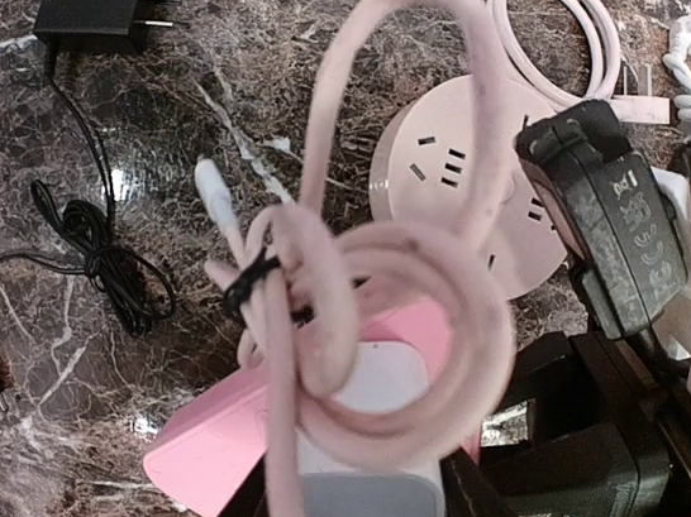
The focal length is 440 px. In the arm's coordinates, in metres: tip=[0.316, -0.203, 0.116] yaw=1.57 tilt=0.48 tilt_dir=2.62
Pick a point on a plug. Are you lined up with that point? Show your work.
Plug: pixel (95, 9)
Going straight down, the gripper lands at: (364, 461)
Gap right in the image ≈ -0.092 m
Gap up in the image ≈ 0.148 m
Image right, in the arm's axes = (cos(yaw), sin(yaw)) = (cos(1.57), sin(1.57)) = (0.001, 1.000)
Image up, in the arm's axes = (-sin(yaw), cos(yaw)) = (-1.000, 0.001)
Move = gap right × image right + gap up × image up = -0.092 × (0.001, 1.000) + 0.148 × (-1.000, 0.001) = (-0.148, -0.092) m
Goal = tip + move = (0.316, -0.203) + (-0.148, -0.092) = (0.168, -0.295) m
Length of the move = √((-0.148)² + (-0.092)²) = 0.174 m
Lined up (within 0.02 m)? 0.174 ≥ 0.02, so no
